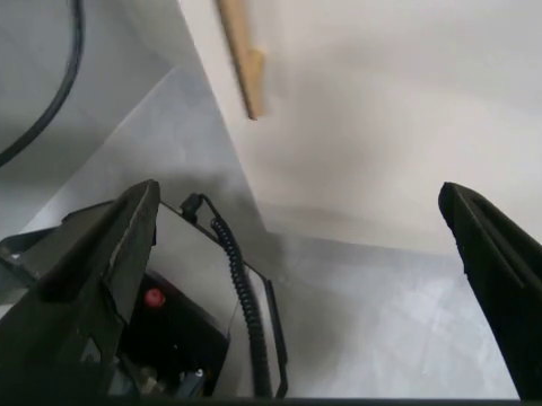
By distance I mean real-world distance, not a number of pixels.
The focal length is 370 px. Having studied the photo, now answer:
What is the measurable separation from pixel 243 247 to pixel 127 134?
1.322 ft

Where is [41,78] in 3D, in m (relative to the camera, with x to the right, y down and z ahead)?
(-0.423, -0.230, 0.675)

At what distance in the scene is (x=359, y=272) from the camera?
745 mm

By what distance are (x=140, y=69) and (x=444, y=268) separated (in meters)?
0.792

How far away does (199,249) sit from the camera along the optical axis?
2.152 feet

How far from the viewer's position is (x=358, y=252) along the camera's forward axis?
29.88 inches

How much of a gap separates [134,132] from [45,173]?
213 mm

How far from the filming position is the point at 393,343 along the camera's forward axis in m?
0.703

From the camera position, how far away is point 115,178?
0.869 m

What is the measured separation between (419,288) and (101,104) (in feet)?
2.565

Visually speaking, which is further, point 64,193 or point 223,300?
point 64,193

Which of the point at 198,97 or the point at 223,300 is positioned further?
the point at 198,97

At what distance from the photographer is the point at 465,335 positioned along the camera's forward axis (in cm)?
69.0

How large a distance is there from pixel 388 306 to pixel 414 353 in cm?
9.7

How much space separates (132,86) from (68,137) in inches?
7.28

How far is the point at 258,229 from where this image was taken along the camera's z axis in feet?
2.607

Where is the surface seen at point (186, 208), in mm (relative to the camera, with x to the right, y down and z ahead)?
(-153, 9, 675)

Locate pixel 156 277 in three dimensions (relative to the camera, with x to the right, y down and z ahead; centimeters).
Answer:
(-19.6, 12.9, 63.3)

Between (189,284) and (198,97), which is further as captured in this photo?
(198,97)

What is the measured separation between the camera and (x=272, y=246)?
0.781 m

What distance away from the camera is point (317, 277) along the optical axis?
0.754 meters
